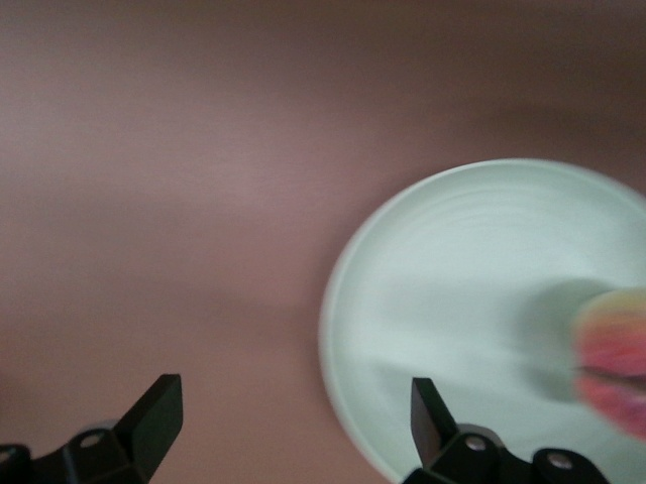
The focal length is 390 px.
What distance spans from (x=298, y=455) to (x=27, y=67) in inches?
14.96

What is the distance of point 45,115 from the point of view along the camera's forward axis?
0.318 metres

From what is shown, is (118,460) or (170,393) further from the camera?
(170,393)

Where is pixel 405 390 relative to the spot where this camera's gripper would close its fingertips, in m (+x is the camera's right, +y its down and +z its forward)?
(0.066, 0.042, 0.105)

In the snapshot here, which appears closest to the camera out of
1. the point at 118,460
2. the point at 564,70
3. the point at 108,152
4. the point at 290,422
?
the point at 118,460

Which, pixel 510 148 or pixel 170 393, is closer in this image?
pixel 170 393

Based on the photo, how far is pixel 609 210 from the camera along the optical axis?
241 millimetres

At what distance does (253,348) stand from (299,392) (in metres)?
0.047

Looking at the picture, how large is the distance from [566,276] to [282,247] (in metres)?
0.191

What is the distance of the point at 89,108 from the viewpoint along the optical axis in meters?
0.311

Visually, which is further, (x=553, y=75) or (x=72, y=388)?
(x=72, y=388)

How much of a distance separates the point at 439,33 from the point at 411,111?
55 millimetres

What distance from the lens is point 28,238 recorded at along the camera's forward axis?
1.067 feet

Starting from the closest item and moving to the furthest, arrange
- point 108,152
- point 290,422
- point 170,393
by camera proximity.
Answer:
1. point 170,393
2. point 290,422
3. point 108,152

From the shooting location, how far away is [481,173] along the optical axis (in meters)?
0.249

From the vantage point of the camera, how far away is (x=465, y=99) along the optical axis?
25.9 cm

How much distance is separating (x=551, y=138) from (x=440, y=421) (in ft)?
0.698

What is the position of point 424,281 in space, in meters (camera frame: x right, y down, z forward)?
(0.067, 0.026, 0.265)

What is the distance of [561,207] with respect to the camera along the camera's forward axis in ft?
0.813

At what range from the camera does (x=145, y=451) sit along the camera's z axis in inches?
4.71

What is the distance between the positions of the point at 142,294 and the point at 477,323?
25.1 cm

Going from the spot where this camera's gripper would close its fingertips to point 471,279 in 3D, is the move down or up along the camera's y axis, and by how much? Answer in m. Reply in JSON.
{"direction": "up", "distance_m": 0.035}

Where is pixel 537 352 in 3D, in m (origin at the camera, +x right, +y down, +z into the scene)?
(0.139, 0.072, 0.255)

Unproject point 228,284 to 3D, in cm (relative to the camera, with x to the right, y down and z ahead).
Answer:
(-7.3, 3.1, 29.3)

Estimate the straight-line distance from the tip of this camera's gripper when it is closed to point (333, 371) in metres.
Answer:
0.105

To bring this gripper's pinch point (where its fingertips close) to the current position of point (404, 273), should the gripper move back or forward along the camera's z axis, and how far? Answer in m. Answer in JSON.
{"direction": "forward", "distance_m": 0.103}

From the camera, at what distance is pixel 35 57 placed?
12.56 inches
